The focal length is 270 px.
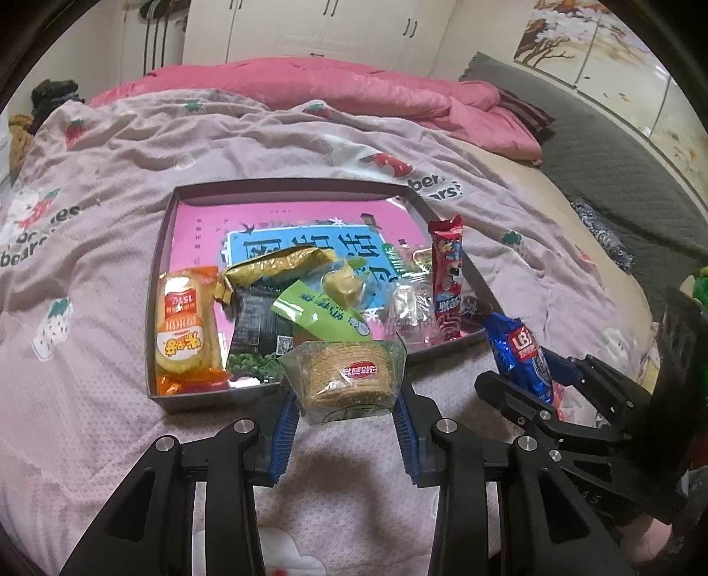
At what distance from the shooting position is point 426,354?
20.0cm

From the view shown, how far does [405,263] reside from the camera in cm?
28.7

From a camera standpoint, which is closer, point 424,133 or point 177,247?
point 177,247

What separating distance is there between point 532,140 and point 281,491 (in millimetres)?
1629

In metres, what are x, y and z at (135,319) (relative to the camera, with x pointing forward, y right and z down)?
(0.168, -0.169, 0.013)

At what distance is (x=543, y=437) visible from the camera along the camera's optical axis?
92mm

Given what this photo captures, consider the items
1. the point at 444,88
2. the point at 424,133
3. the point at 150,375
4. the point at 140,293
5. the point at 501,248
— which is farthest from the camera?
the point at 444,88

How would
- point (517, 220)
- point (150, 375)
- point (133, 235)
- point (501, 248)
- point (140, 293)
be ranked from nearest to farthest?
point (150, 375) → point (140, 293) → point (133, 235) → point (501, 248) → point (517, 220)

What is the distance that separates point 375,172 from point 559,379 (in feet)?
1.224

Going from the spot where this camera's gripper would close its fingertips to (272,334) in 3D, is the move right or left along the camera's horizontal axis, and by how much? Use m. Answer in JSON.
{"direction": "left", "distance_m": 0.050}

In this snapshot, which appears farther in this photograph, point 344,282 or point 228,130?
point 228,130

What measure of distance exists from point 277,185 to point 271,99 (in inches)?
15.77

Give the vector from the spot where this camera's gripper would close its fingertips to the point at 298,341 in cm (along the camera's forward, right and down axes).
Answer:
(5.4, -3.4, -0.9)

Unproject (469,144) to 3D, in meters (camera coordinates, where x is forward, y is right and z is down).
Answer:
(0.828, 0.455, -0.595)

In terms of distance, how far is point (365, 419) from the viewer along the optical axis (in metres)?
0.181

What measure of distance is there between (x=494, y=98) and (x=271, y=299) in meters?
1.719

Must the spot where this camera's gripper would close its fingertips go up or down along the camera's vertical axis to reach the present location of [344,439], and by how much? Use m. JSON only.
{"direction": "down", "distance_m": 0.057}

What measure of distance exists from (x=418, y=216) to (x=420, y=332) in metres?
0.196

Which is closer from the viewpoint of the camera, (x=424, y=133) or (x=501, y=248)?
(x=501, y=248)

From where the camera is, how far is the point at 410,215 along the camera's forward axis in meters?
0.341

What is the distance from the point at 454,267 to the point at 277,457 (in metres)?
0.192

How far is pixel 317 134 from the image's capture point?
37.1 cm

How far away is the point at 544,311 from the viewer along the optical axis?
29.9cm

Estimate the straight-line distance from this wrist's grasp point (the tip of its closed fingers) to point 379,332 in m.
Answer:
0.098

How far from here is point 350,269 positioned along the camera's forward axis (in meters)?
0.218

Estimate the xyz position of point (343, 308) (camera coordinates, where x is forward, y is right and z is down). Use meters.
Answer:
(0.209, -0.004, 0.004)

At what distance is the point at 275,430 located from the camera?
77 mm
